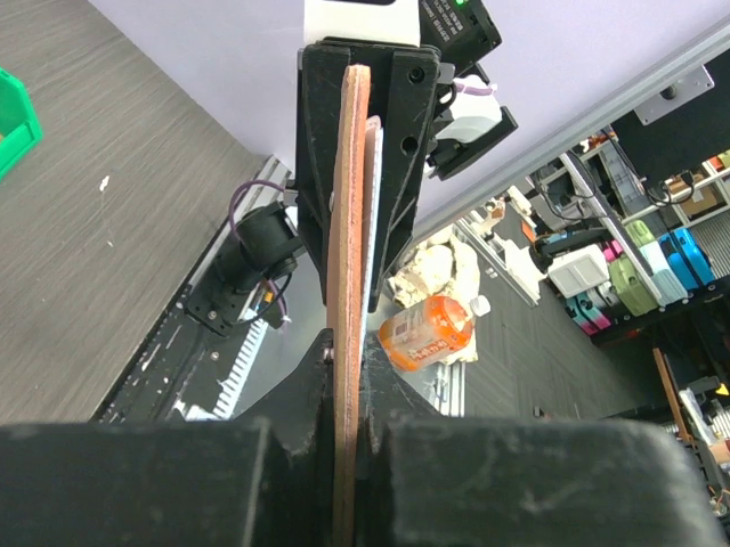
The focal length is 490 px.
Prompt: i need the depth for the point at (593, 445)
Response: Its depth is about 34 mm.

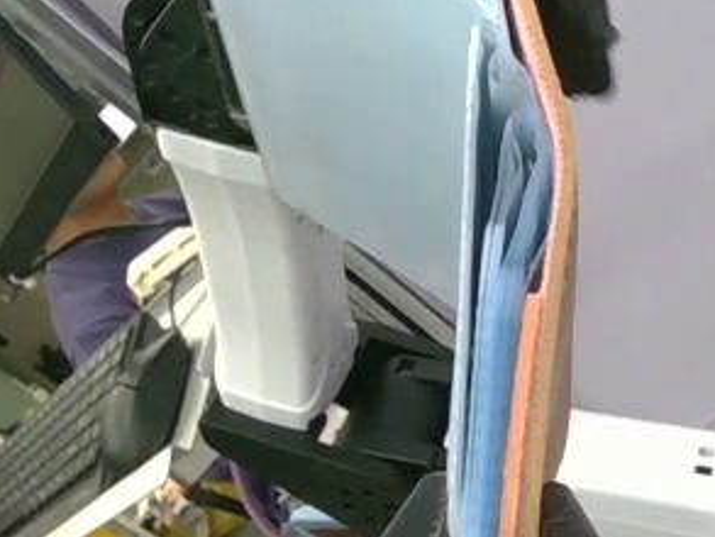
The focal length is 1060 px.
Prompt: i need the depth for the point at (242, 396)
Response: Its depth is about 511 mm.

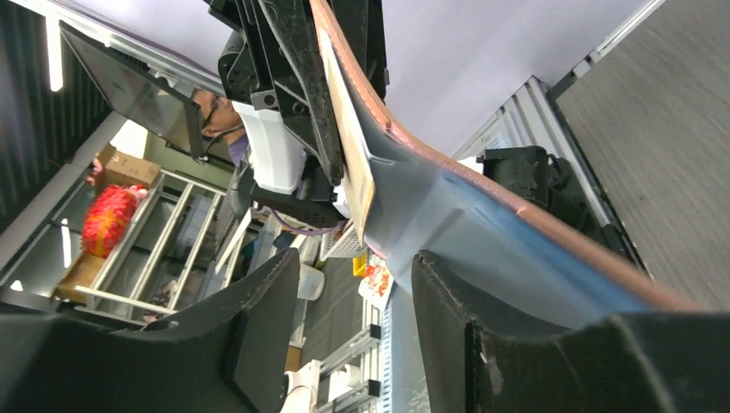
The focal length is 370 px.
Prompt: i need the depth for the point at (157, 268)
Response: Its depth is about 3738 mm.

